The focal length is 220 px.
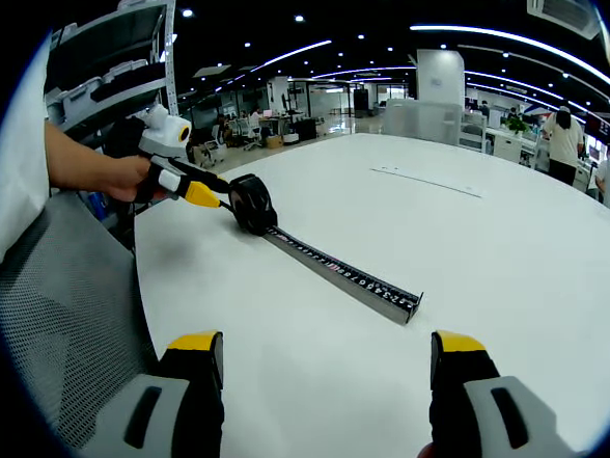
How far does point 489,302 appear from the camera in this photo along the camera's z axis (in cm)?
16.8

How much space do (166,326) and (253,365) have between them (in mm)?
122

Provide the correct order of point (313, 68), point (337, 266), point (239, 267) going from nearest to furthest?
point (337, 266) < point (239, 267) < point (313, 68)

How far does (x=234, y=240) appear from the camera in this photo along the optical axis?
13.39 inches

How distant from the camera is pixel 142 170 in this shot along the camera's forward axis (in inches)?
9.86

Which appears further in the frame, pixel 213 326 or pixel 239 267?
pixel 239 267

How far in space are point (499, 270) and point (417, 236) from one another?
0.134 metres

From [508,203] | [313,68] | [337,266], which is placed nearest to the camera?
[337,266]

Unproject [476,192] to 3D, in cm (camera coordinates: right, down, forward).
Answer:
(39.4, -8.6, 39.1)

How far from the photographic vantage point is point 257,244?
0.321m

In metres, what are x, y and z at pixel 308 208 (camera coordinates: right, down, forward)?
(0.007, -0.038, 0.403)

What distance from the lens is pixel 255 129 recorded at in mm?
4772

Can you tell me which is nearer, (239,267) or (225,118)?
(239,267)

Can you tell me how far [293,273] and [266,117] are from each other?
5292 mm

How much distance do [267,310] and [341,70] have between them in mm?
7031

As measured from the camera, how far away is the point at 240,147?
16.614 ft

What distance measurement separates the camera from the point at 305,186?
501mm

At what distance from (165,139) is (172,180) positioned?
0.072m

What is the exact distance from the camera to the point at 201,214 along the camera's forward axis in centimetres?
44.7

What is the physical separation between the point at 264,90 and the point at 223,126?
1.791m

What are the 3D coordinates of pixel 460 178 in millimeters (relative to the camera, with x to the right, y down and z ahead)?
(411, -138, 471)

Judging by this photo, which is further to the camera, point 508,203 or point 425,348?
point 508,203

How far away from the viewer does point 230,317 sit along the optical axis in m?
0.213
